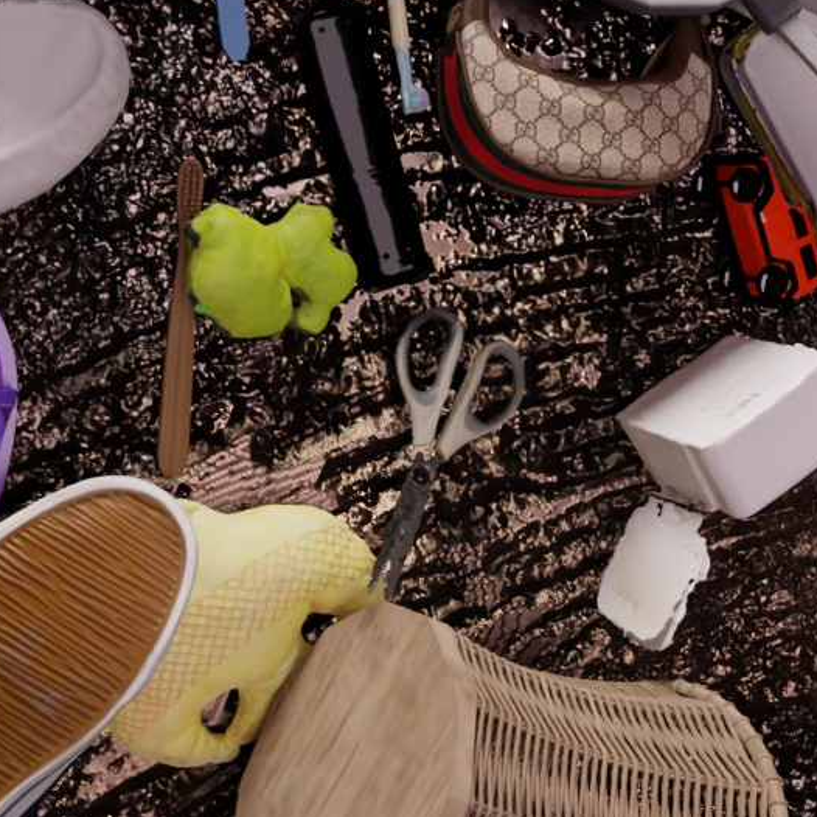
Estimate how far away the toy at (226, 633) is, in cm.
75.4
